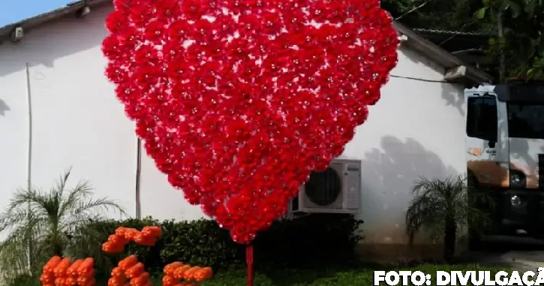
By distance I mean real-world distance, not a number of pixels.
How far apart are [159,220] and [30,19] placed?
134 inches

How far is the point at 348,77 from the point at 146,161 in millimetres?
3590

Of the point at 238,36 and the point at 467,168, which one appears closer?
the point at 238,36

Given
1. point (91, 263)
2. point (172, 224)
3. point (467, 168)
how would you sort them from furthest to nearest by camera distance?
point (467, 168) > point (172, 224) > point (91, 263)

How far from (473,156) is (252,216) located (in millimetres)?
7187

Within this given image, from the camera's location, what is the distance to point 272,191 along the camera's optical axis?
8.58 metres

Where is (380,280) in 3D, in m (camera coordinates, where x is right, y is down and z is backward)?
(1.42, 1.79, -9.46)

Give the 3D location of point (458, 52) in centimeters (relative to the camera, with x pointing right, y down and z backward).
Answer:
(479, -231, -1853)

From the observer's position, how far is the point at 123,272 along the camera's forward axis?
329 inches

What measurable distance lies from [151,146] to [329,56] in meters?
2.42

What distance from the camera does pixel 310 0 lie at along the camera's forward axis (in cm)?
878

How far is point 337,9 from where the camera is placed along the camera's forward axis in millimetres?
8758

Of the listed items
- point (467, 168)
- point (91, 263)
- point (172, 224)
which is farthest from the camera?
point (467, 168)

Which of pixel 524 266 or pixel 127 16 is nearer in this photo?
pixel 127 16

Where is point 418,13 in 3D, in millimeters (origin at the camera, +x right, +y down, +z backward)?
(4786, -4223, -23594)

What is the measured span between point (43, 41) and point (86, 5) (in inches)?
31.8

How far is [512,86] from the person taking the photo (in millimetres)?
14054

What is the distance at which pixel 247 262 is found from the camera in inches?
348

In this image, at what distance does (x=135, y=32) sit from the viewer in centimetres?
865

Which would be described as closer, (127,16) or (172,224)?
(127,16)

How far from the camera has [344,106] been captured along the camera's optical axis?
883 centimetres

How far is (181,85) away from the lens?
27.9 feet

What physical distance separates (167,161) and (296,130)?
1.58 m
